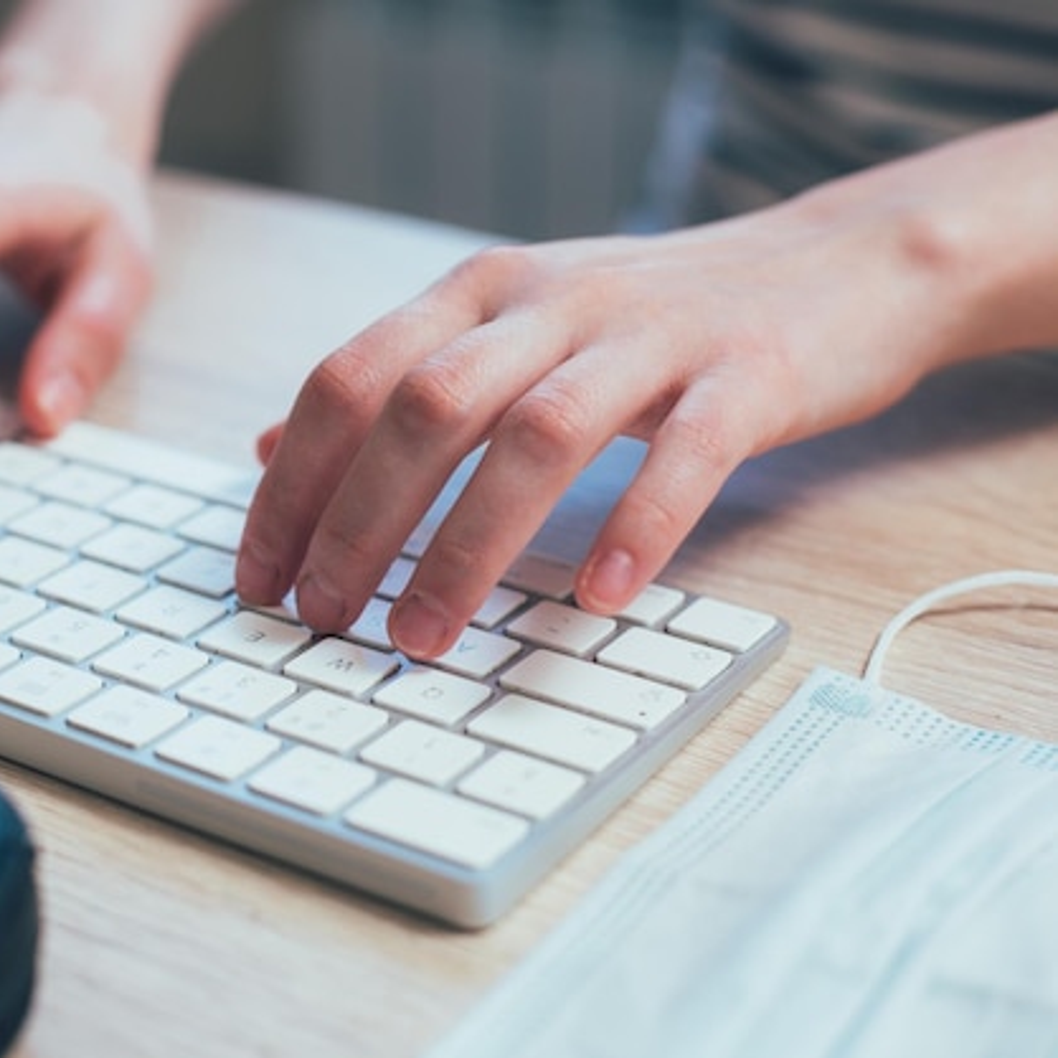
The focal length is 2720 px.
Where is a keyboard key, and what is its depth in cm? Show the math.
Pixel: (592, 688)
Edges: (503, 673), (676, 709)
Apparent size = √((676 − 503)² + (709 − 673)²) = 177 px
Real size ≈ 2.6 cm
Distance = focal length × real size / apparent size = 2720 × 2.6 / 177 = 40.0 cm
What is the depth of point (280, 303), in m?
0.589
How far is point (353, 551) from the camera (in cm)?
42.4
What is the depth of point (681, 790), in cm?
39.4
